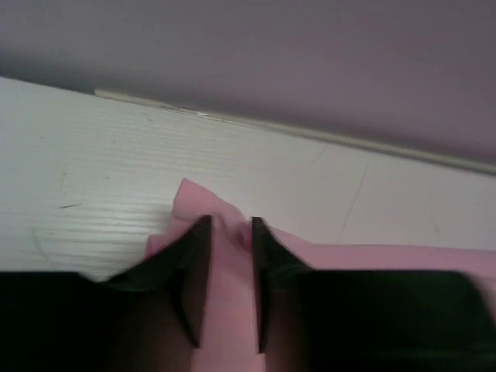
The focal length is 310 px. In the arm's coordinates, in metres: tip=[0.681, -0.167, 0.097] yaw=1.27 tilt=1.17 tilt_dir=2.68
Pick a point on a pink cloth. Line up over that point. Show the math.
Pink cloth: at (228, 350)
Spot straight below the gripper: (200, 237)
Offset right in the picture ≈ 0.017 m
Offset up in the picture ≈ -0.072 m
Picture right, in the arm's axes = (cos(yaw), sin(yaw)) = (cos(1.27), sin(1.27)) = (0.296, 0.955)
Picture up, in the arm's axes = (-sin(yaw), cos(yaw)) = (-0.955, 0.296)
Move = offset right · picture right + offset up · picture up = 0.017 · (0.296, 0.955) + (-0.072) · (-0.955, 0.296) = (0.074, -0.005) m
Goal = tip + move = (0.681, -0.167) + (0.074, -0.005) = (0.755, -0.172) m
Distance to move = √(0.074² + (-0.005)²) = 0.074 m
Lined up before the move (within 0.02 m)? 0.074 ≥ 0.02, so no
